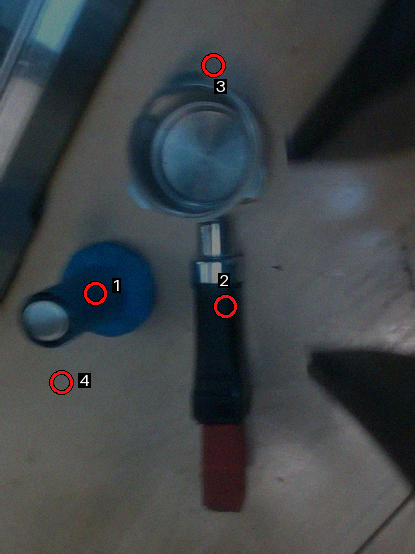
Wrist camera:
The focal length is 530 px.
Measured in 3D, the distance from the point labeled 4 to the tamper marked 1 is 3.6 in.
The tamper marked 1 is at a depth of 9.5 in.
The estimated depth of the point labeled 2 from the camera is 9.9 in.
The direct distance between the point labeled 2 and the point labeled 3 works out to 4.6 in.
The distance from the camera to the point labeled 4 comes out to 12.0 in.
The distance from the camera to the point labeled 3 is 10.1 in.
